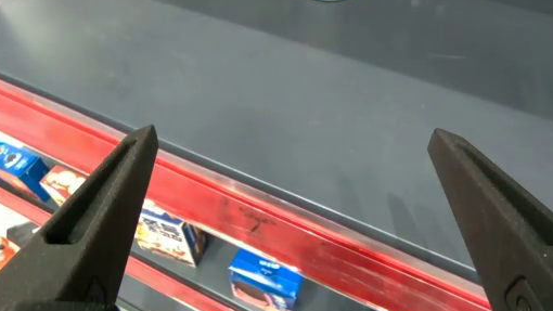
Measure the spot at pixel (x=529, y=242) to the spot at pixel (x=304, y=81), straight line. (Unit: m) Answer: Approx. 0.164m
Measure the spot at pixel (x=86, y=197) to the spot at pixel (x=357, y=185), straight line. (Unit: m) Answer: Approx. 0.131m
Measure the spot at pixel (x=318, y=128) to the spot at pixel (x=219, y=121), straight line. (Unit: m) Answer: Approx. 0.057m
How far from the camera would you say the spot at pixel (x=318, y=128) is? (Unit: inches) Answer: Approx. 8.0in
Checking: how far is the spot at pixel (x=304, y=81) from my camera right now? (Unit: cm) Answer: Approx. 22.3cm
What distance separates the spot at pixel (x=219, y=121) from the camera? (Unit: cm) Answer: Approx. 20.3cm
